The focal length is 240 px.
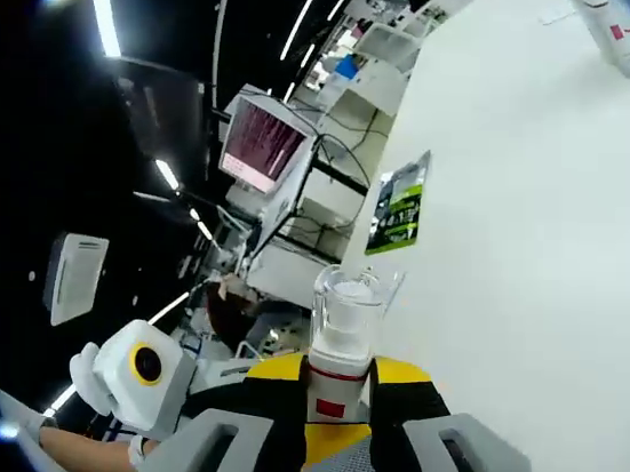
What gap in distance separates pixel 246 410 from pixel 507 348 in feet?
0.541

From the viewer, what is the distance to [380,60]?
154.0cm

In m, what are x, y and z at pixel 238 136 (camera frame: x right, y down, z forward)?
(-0.237, -0.302, 0.668)

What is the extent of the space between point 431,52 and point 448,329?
30.84 inches

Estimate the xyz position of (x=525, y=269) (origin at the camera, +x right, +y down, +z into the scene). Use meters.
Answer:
(0.155, 0.023, 0.128)

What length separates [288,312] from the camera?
2.110 metres

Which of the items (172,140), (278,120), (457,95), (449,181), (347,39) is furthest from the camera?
(347,39)

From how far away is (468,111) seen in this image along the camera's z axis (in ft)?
0.878

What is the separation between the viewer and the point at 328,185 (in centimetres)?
194.6

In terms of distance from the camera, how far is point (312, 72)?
4.773m

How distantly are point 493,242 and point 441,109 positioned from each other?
0.298m

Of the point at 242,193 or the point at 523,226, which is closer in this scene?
the point at 523,226

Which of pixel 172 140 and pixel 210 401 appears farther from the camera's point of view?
pixel 172 140

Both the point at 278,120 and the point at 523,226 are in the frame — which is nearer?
the point at 523,226

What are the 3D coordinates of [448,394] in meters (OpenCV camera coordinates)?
(0.101, 0.123, 0.136)

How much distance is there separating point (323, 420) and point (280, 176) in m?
0.714

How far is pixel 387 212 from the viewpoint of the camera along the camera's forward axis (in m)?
0.360

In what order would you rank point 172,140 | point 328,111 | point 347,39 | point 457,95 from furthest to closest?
point 347,39, point 328,111, point 172,140, point 457,95

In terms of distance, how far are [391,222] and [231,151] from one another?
61.0cm

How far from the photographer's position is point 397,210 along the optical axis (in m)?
0.335

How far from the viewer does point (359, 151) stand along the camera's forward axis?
338.1 cm

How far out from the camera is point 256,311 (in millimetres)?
2137

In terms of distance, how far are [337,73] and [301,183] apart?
2749 mm
